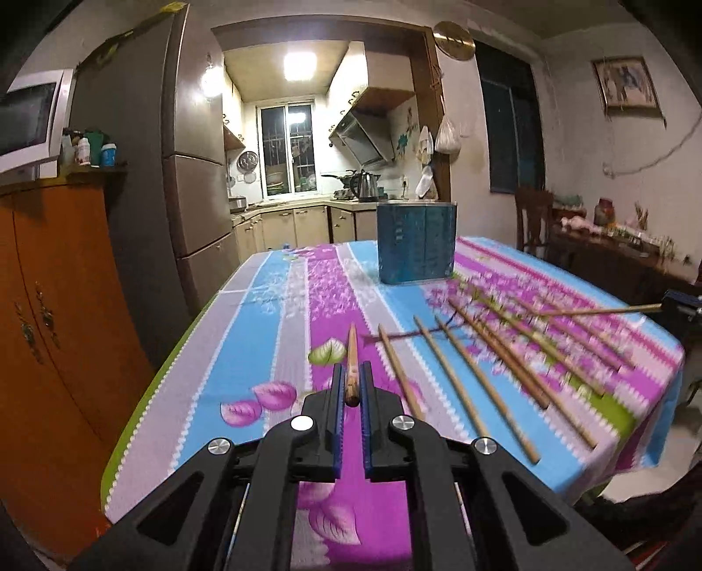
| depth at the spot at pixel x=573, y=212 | 152.1cm |
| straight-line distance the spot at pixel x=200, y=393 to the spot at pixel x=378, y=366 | 18.9cm |
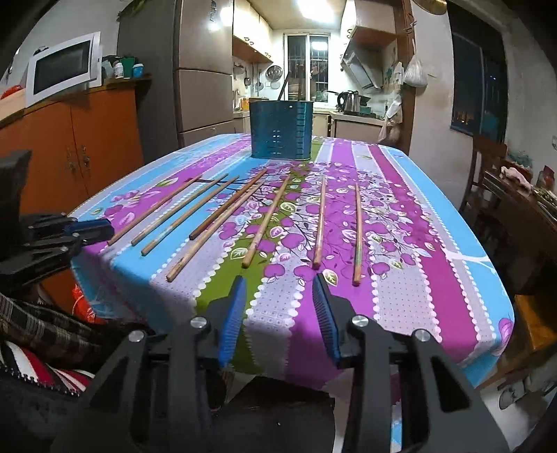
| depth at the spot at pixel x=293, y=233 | 24.0cm |
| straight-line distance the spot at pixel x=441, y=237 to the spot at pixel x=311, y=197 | 20.1cm |
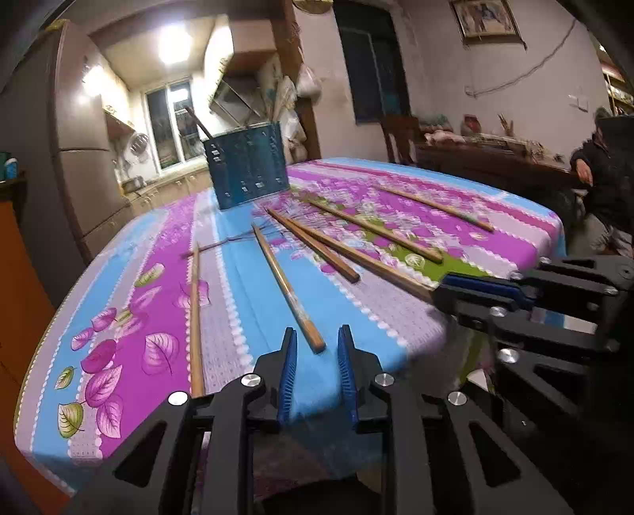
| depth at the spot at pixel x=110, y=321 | 17.7cm |
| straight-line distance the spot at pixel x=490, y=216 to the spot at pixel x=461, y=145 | 104.7cm |
